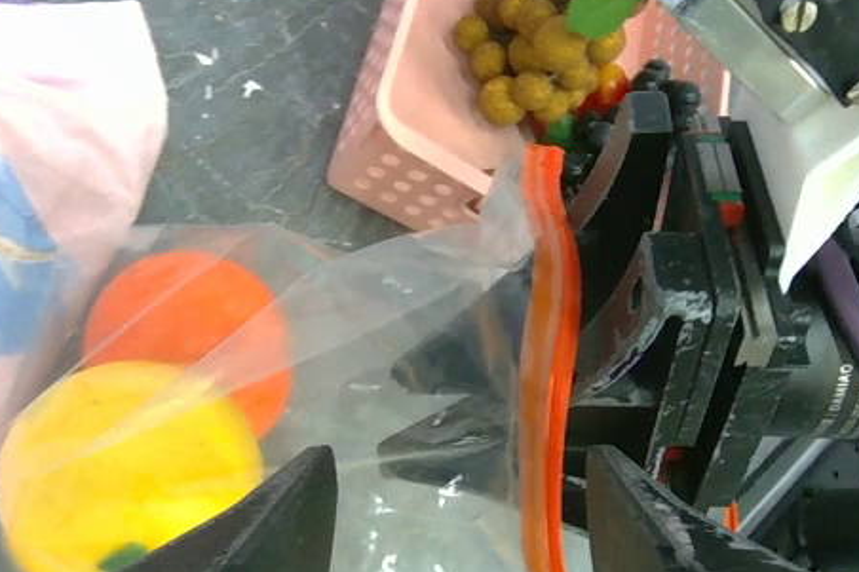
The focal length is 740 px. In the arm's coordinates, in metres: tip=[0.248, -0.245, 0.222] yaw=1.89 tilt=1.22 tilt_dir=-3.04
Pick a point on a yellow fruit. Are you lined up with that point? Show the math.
Yellow fruit: at (126, 470)
Where the gripper would land if it went straight down: (213, 524)
Gap right in the image ≈ -0.049 m
Gap up in the image ≈ 0.008 m
Image right, in the arm's axes = (cos(yaw), sin(yaw)) = (cos(1.89), sin(1.89)) = (-0.314, 0.949)
Image up, in the arm's axes = (-sin(yaw), cos(yaw)) = (-0.949, -0.314)
Move = gap right × image right + gap up × image up = -0.049 × (-0.314, 0.949) + 0.008 × (-0.949, -0.314) = (0.008, -0.049) m
Goal = tip + move = (0.248, -0.245) + (0.008, -0.049) = (0.256, -0.294) m
Distance to move = √(0.008² + (-0.049)²) = 0.050 m
Lined up (within 0.02 m)? 0.050 ≥ 0.02, so no
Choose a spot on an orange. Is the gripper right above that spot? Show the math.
Orange: at (189, 318)
Where the gripper would land if it went straight down: (213, 524)
Gap right in the image ≈ -0.030 m
Gap up in the image ≈ 0.070 m
Image right, in the arm's axes = (cos(yaw), sin(yaw)) = (cos(1.89), sin(1.89)) = (-0.314, 0.949)
Image up, in the arm's axes = (-sin(yaw), cos(yaw)) = (-0.949, -0.314)
Move = gap right × image right + gap up × image up = -0.030 × (-0.314, 0.949) + 0.070 × (-0.949, -0.314) = (-0.057, -0.050) m
Goal = tip + move = (0.248, -0.245) + (-0.057, -0.050) = (0.191, -0.295) m
Distance to move = √((-0.057)² + (-0.050)²) = 0.076 m
Lined up (within 0.02 m)? 0.076 ≥ 0.02, so no
